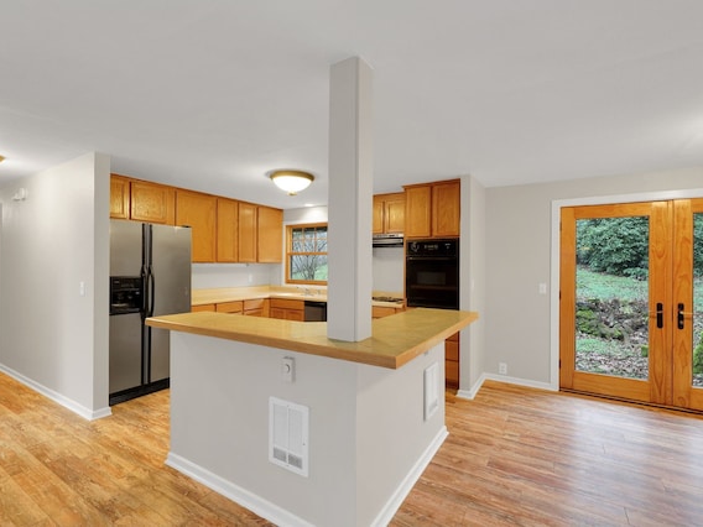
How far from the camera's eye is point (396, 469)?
210cm

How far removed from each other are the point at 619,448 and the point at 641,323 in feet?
5.03

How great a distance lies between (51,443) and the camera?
2.60 m

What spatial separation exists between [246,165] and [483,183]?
2.66 m

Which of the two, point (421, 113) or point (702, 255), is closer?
point (421, 113)

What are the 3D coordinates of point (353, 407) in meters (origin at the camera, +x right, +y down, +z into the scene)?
(0.01, 0.67, 1.65)

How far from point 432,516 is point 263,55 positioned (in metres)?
2.54

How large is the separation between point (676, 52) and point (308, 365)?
2.20 m

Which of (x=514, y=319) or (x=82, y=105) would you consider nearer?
(x=82, y=105)

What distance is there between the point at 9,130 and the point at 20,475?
7.72 feet

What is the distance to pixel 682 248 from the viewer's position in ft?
11.7

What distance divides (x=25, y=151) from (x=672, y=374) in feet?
20.6

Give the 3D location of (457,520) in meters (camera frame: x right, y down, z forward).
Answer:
(0.58, 1.41, 1.99)

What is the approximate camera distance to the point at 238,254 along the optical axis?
17.3ft

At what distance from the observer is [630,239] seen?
3.79 metres

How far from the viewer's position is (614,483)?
2376 millimetres

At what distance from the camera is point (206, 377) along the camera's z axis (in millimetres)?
2195

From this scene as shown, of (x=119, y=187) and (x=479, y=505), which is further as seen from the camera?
(x=119, y=187)

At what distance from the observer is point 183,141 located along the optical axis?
2750mm

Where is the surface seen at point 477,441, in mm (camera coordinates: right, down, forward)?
(995, 1414, 2889)

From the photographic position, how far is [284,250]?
20.2 ft
